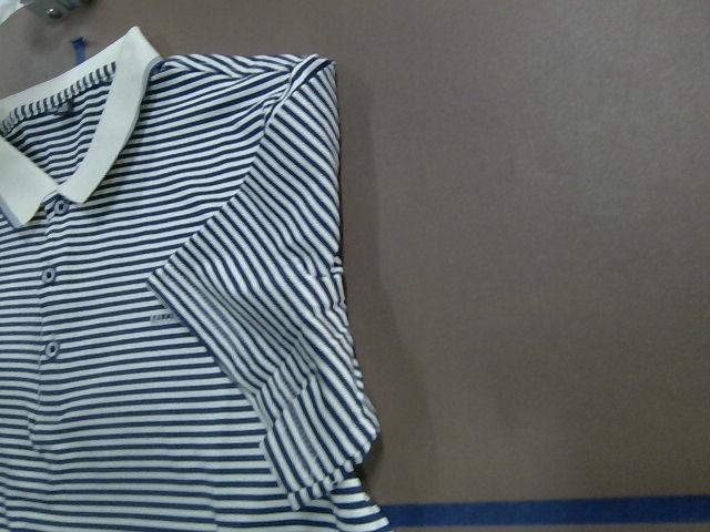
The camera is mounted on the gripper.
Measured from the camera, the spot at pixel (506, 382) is nine inches away.
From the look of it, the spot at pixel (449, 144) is ten inches from the camera.
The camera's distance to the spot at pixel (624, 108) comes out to nine inches.
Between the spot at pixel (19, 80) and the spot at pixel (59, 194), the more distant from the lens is the spot at pixel (19, 80).
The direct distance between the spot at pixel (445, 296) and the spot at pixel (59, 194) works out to eleven inches.
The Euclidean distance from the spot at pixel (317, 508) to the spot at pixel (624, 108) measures nine inches.
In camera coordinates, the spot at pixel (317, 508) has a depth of ten inches.
